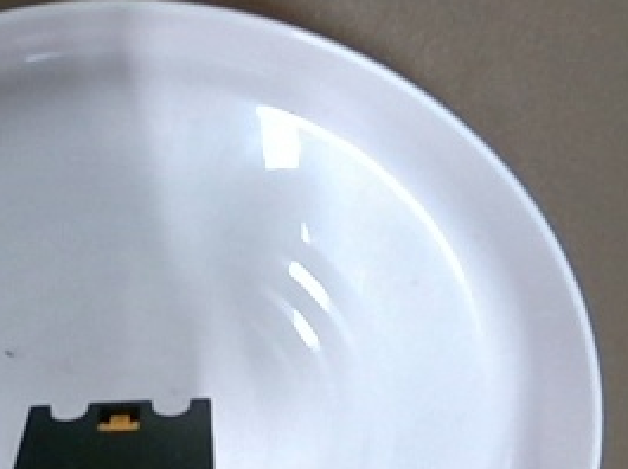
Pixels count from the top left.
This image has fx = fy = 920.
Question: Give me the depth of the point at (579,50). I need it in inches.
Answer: 7 in.

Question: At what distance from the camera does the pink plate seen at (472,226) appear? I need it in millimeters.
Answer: 180 mm.

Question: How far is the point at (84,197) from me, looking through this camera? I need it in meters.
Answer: 0.17 m.

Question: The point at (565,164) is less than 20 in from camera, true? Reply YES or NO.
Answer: YES.

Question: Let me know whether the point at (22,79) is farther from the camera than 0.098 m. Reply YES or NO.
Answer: YES.

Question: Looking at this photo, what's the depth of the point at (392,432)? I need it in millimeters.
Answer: 196 mm.

